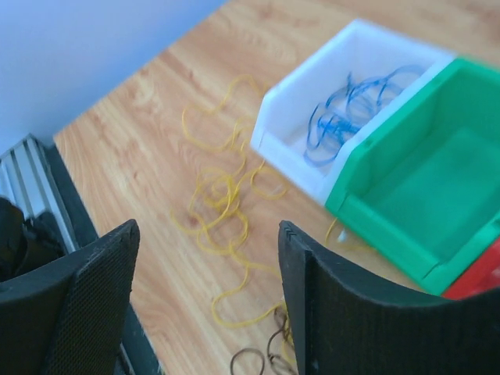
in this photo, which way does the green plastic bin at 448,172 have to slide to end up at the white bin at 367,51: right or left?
left
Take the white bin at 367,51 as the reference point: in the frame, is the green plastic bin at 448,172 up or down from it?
down
